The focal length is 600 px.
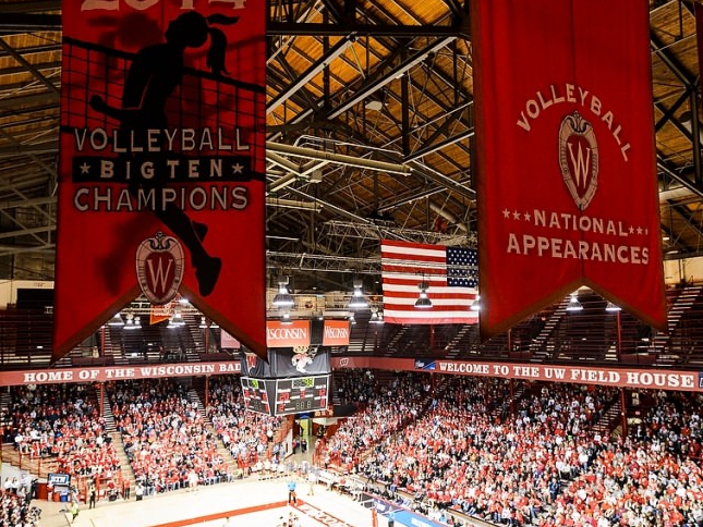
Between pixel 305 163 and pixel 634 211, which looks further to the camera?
pixel 305 163

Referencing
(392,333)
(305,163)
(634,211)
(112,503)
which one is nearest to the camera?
(634,211)

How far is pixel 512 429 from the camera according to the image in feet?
78.5

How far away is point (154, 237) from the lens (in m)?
3.70

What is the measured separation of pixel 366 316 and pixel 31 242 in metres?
18.9

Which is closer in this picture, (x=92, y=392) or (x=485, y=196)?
(x=485, y=196)

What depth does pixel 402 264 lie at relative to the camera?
14897mm

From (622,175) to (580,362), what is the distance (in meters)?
18.7

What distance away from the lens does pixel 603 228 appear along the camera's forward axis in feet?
14.1

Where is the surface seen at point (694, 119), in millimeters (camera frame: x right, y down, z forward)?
(7163, -2999, 12434)

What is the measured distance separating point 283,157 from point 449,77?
4.96m

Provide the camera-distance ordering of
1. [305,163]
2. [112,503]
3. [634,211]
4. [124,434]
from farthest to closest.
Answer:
[124,434] > [112,503] > [305,163] > [634,211]

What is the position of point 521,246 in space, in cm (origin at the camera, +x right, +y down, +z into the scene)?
(113, -11, 395)

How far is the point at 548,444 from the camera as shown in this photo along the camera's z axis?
21.7 metres

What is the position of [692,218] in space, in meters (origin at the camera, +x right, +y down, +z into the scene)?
(12.13, -1.59, 20.99)

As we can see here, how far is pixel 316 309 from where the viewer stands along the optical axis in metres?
36.0

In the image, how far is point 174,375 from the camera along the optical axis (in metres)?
30.0

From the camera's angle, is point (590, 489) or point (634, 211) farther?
point (590, 489)

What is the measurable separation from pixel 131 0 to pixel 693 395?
23.1m

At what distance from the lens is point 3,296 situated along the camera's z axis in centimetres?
3057

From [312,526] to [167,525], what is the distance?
5.29 metres

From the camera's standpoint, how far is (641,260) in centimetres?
442

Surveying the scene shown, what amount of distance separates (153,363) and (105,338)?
10.6 feet
